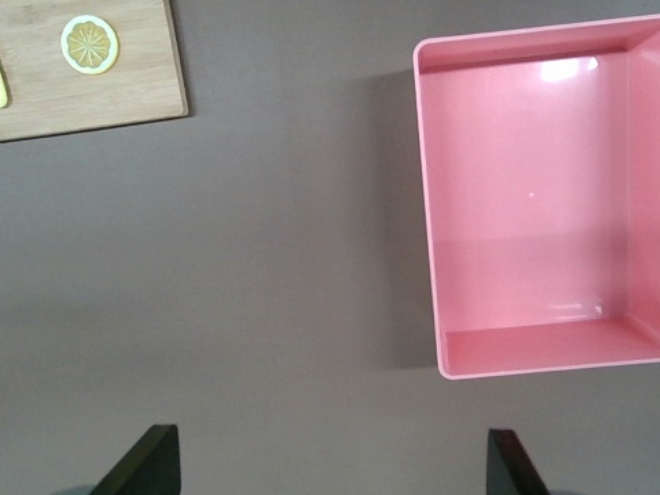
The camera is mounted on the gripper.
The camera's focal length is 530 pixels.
The spot at pixel (88, 116) has a depth from the camera of 59 cm.
Depth-wise, of the spot at pixel (392, 4) and the spot at pixel (62, 204), the nearer is the spot at pixel (392, 4).
Between the spot at pixel (286, 203) and the spot at pixel (656, 149), the one more in the foreground is the spot at pixel (656, 149).
Seen from the camera, the bin at (545, 206) lies at a depth of 56 cm.
Relative to the camera, the spot at pixel (373, 31) sits at a depth of 55 cm.
The z-distance from the camera to the spot at pixel (66, 173) is 62 cm.
Measured in 3D, the distance from the spot at pixel (66, 173) to the bin at (545, 206) is 54 cm.
